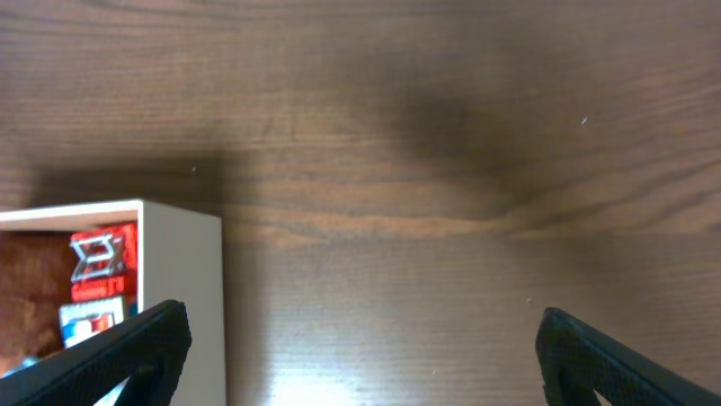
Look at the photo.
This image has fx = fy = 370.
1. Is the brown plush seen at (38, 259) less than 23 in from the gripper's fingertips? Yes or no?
yes
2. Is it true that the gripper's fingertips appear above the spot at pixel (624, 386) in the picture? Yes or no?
yes
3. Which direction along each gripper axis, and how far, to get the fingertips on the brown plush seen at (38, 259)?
8.3 in to the left; 2.5 in down; 5.1 in forward
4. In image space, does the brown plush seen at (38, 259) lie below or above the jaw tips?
above
